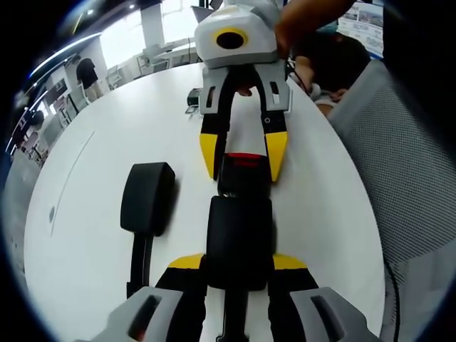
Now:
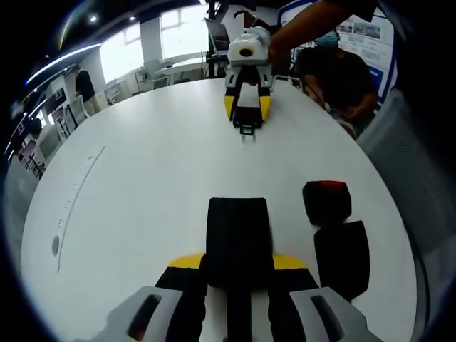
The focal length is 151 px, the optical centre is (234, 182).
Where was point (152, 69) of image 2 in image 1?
[152, 54]
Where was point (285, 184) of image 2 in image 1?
hidden
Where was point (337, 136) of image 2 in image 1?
[300, 108]
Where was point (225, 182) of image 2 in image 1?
[162, 149]
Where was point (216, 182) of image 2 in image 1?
[156, 149]
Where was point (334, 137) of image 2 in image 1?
[296, 108]
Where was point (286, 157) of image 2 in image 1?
hidden
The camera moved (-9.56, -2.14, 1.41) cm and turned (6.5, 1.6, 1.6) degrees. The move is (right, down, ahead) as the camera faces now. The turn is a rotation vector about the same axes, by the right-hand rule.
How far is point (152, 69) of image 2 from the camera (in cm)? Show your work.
In image 1: (152, 54)
Lens distortion: too large to triangulate
Estimated depth ≈ 151.5 cm
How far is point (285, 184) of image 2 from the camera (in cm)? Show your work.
In image 1: hidden, so can't triangulate
Estimated depth ≈ 17.3 cm
